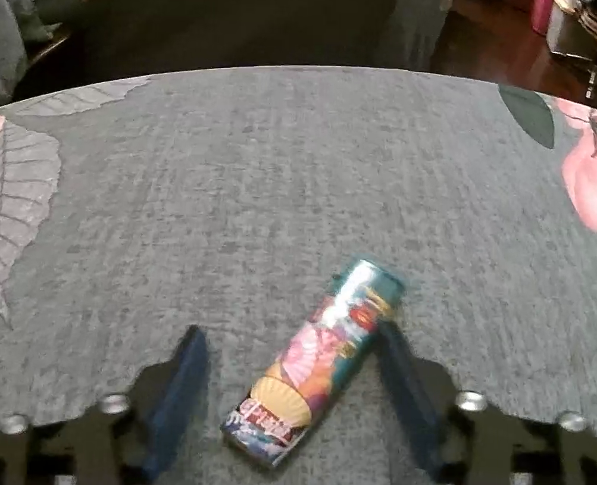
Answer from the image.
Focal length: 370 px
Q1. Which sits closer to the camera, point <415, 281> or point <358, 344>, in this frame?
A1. Point <358, 344>

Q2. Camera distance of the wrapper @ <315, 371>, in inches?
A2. About 4.3 inches

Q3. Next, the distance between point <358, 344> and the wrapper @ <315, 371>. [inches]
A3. About 0.7 inches

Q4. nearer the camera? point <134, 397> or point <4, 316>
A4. Point <134, 397>

